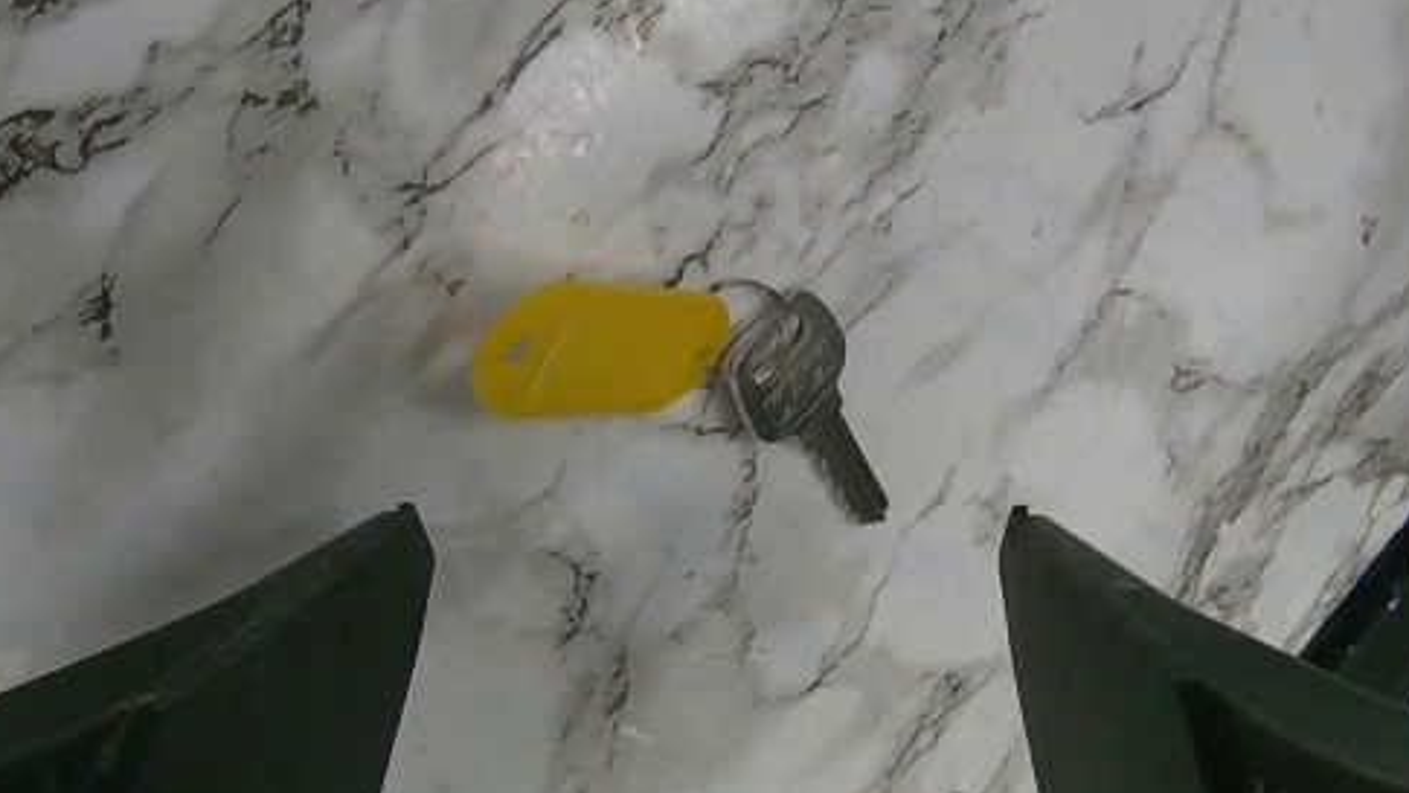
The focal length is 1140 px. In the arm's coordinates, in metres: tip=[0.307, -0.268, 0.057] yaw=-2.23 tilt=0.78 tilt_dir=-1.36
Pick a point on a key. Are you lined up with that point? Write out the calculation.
Key: pixel (803, 390)
Where the gripper would land if lowered vertically: (584, 457)
Error right in the image ≈ 0.042 m
Error up in the image ≈ 0.005 m
Image right, in the arm's axes = (cos(yaw), sin(yaw)) = (cos(-2.23), sin(-2.23)) = (-0.612, -0.790)
Image up, in the arm's axes = (-sin(yaw), cos(yaw)) = (0.790, -0.612)
Move = error right · image right + error up · image up = 0.042 · (-0.612, -0.790) + 0.005 · (0.790, -0.612) = (-0.022, -0.036) m
Goal = tip + move = (0.307, -0.268) + (-0.022, -0.036) = (0.285, -0.304) m
Length of the move = √((-0.022)² + (-0.036)²) = 0.042 m
Lined up (within 0.02 m)? 0.042 ≥ 0.02, so no
